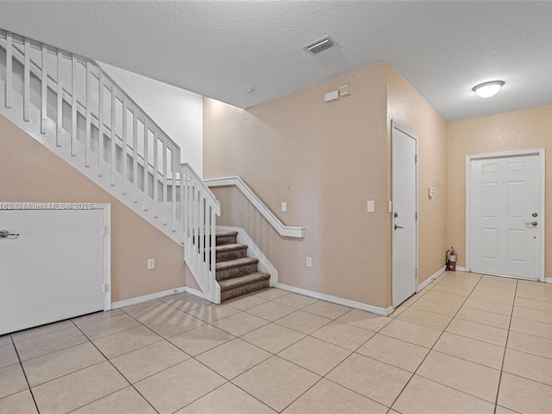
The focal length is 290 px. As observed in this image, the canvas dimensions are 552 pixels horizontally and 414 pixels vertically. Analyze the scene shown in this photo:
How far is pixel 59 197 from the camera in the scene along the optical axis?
2916 mm

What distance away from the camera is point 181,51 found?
2812 millimetres

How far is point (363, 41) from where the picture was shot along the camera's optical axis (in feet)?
8.69

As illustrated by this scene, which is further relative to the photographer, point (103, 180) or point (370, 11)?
point (103, 180)

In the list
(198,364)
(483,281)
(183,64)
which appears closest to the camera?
(198,364)

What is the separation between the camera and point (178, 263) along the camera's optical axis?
3839 millimetres

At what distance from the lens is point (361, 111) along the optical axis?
3229 millimetres

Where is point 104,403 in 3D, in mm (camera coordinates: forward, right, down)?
(1717, -1019, 1170)

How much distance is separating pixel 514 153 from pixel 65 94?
623 cm

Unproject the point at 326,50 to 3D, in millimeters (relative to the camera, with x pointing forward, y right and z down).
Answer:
(2801, 492, -1538)

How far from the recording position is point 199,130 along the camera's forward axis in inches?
219

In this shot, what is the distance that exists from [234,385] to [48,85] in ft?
11.1

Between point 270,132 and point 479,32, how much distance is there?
101 inches

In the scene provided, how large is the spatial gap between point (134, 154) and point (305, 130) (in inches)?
84.6

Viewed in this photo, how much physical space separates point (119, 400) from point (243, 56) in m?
3.02

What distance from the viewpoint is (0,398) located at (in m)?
1.76

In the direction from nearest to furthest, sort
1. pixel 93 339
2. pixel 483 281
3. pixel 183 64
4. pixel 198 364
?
1. pixel 198 364
2. pixel 93 339
3. pixel 183 64
4. pixel 483 281

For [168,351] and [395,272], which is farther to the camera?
[395,272]

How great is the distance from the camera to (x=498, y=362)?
2141mm

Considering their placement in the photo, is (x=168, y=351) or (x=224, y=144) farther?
(x=224, y=144)

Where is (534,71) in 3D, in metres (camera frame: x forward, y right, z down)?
(3.19, 2.91, -1.53)

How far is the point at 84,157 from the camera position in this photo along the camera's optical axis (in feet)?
10.0

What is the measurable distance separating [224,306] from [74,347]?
1446 mm
